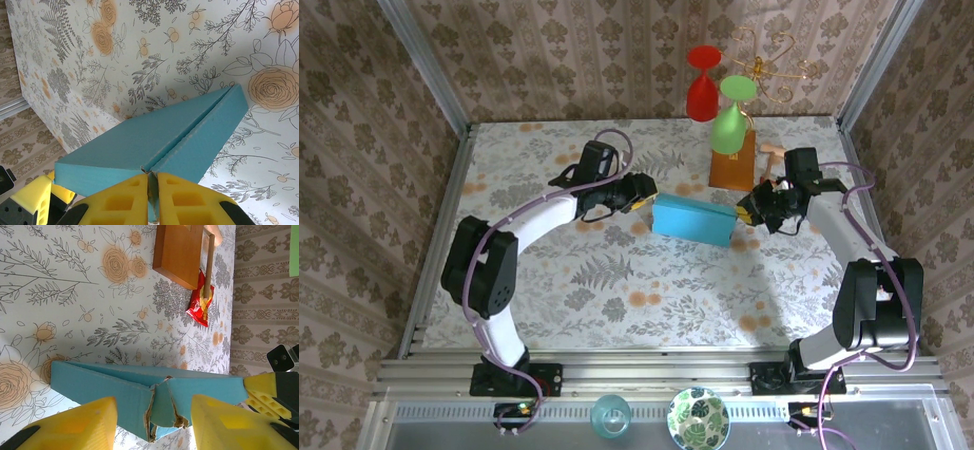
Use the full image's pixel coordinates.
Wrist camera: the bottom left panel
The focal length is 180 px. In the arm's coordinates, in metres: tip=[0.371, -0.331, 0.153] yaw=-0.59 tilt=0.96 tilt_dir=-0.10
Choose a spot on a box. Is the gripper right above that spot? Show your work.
Box: at (103, 389)
Going straight down, the gripper lands at: (67, 376)
Offset right in the picture: about 0.005 m
Offset up in the picture: about -0.004 m
Picture right, in the arm's axes = (cos(yaw), sin(yaw)) = (cos(-0.59), sin(-0.59)) = (0.831, -0.556)
Picture up, in the arm's axes = (-sin(yaw), cos(yaw)) = (0.556, 0.831)
Move = offset right * picture right + offset up * picture up = 0.005 * (0.831, -0.556) + (-0.004) * (0.556, 0.831) = (0.002, -0.006) m
Goal = tip + move = (0.371, -0.331) + (0.002, -0.006) = (0.373, -0.337) m
Distance to move = sqrt(0.002^2 + (-0.006)^2) = 0.006 m
Lined up (within 0.02 m)? 0.006 < 0.02, so yes
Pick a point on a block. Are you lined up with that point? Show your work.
Block: at (180, 253)
Going straight down, the gripper lands at: (67, 376)
Offset right in the picture: about 0.205 m
Offset up in the picture: about 0.163 m
Picture right, in the arm's axes = (cos(yaw), sin(yaw)) = (cos(-0.59), sin(-0.59)) = (0.831, -0.556)
Picture up, in the arm's axes = (-sin(yaw), cos(yaw)) = (0.556, 0.831)
Move = offset right * picture right + offset up * picture up = 0.205 * (0.831, -0.556) + 0.163 * (0.556, 0.831) = (0.261, 0.021) m
Goal = tip + move = (0.371, -0.331) + (0.261, 0.021) = (0.632, -0.310) m
Distance to move = sqrt(0.261^2 + 0.021^2) = 0.262 m
Lined up (within 0.02 m)? 0.262 >= 0.02, so no
